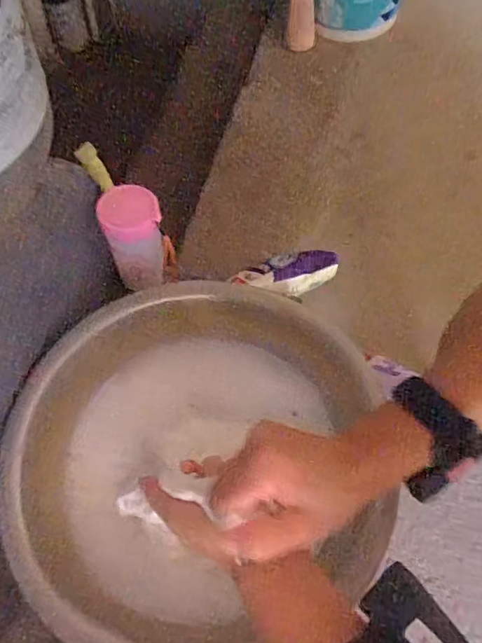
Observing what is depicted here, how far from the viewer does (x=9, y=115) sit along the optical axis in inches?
17.34

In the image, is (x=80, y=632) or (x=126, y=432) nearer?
(x=80, y=632)

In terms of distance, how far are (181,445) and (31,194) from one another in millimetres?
328

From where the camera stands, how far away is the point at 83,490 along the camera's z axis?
0.55 metres

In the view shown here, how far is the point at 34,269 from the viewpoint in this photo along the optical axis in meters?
0.56

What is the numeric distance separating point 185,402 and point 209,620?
0.23 m

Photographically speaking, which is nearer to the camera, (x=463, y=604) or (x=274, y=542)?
(x=274, y=542)

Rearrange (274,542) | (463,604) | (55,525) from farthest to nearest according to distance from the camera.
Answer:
(463,604) → (55,525) → (274,542)

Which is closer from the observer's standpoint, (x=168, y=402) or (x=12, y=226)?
(x=12, y=226)

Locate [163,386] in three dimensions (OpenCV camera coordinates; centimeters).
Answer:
(-9.3, 7.8, 61.5)

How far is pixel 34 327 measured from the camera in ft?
1.88

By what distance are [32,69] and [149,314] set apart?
0.28 m

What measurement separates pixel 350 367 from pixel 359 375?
0.01 meters

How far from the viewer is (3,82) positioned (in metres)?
0.42

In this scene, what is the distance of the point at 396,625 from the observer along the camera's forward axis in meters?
0.29

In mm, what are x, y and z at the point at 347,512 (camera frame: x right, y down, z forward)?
(68, 121, 324)

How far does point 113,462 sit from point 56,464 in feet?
0.20

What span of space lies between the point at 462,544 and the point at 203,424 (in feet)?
1.63

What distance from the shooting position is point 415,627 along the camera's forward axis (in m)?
0.28

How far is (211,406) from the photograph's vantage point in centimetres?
62.0

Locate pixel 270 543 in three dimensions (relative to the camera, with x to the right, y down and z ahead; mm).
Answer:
(18, 136, 313)

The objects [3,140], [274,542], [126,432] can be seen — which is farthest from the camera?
[126,432]

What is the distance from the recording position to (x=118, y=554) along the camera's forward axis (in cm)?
53.1
